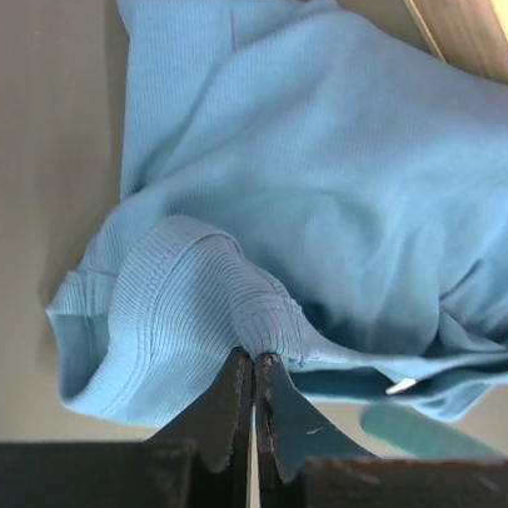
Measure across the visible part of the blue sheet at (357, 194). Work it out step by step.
Actual span ≈ 18.1 cm
Endpoints: (315, 397), (390, 38)
Span in the image = √((390 - 315)² + (397 - 38)²) = 367 px
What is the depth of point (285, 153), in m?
0.182
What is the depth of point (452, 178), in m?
0.199
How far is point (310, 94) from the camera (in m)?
0.182
